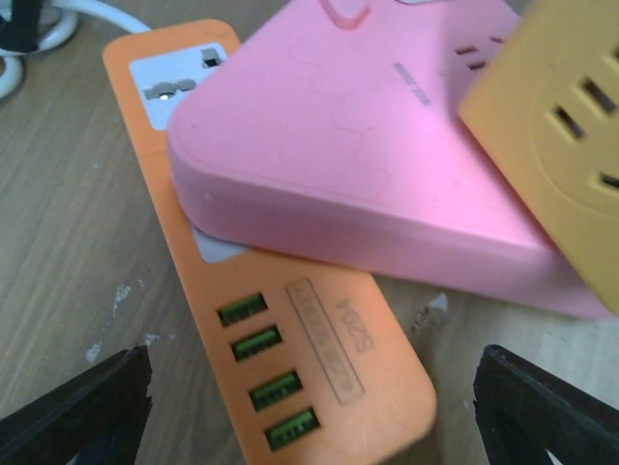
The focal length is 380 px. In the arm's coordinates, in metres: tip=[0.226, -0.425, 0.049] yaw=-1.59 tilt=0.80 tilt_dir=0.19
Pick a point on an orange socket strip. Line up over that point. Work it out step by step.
Orange socket strip: pixel (272, 315)
Going straight down, the gripper lands at: (333, 370)
Offset right in the picture ≈ -0.009 m
Offset up in the picture ≈ 0.014 m
Picture right, in the arm's axes = (cos(yaw), sin(yaw)) = (cos(-1.59), sin(-1.59)) = (-0.019, -1.000)
Picture up, in the arm's axes = (-sin(yaw), cos(yaw)) = (1.000, -0.019)
Move = offset right · picture right + offset up · picture up = -0.009 · (-0.019, -1.000) + 0.014 · (1.000, -0.019) = (0.014, 0.009) m
New position = tip + move = (0.226, -0.425) + (0.014, 0.009) = (0.240, -0.416) m
Length of the move = √(0.014² + 0.009²) = 0.017 m
Lined up to begin with (within 0.02 m)? 0.017 < 0.02, so yes
